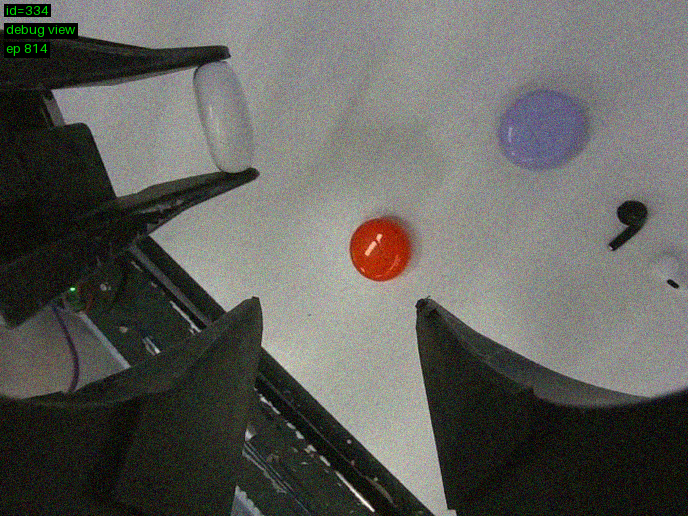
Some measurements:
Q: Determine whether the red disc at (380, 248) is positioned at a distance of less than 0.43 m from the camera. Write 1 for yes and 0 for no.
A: 1
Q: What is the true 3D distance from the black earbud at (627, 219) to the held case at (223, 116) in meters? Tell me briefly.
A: 0.243 m
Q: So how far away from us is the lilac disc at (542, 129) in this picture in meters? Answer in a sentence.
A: The camera is 0.259 m from the lilac disc at (542, 129).
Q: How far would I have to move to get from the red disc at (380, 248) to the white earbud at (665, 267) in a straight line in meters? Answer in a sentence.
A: My estimate is 0.182 m.
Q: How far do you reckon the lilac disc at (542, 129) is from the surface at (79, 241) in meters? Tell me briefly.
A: Looks like 0.256 m.
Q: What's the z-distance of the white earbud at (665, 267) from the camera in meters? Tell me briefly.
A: Depth: 0.253 m.
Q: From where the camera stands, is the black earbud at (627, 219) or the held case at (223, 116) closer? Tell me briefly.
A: the held case
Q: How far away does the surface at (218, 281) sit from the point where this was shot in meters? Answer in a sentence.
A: It's about 0.420 m away.
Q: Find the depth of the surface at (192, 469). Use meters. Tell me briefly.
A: Roughly 0.079 m.
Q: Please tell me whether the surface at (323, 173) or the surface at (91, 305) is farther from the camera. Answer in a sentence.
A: The surface at (91, 305) is the more distant one.
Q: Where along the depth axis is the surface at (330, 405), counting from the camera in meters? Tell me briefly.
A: Estimated at 0.386 m.
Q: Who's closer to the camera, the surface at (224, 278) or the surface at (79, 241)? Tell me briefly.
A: The surface at (79, 241), by the look of it.
